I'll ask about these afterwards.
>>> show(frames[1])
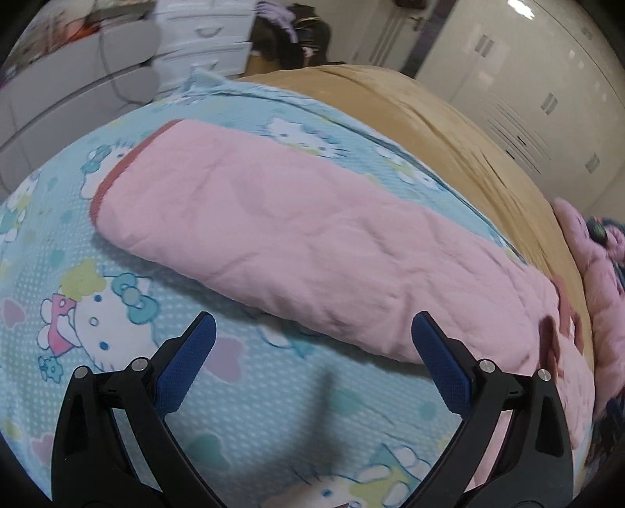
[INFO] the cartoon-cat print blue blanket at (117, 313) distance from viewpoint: 12.1 cm
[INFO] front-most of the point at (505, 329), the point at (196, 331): The point at (196, 331)
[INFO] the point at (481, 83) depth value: 135.9 cm
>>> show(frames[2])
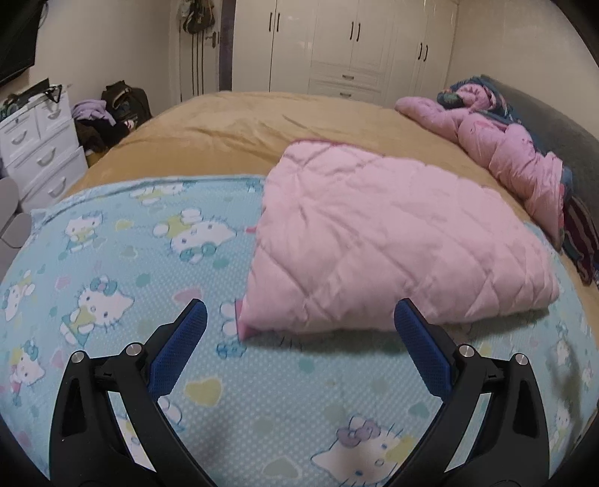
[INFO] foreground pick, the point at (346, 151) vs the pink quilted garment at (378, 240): The pink quilted garment at (378, 240)
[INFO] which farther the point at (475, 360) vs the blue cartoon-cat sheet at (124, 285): The blue cartoon-cat sheet at (124, 285)
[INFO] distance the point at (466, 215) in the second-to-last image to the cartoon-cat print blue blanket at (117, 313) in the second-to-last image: 45.0 cm
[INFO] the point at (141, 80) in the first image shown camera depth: 58.0 cm
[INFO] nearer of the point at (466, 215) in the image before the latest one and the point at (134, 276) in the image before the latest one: The point at (134, 276) in the image before the latest one
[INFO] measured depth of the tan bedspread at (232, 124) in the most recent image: 68.5 cm
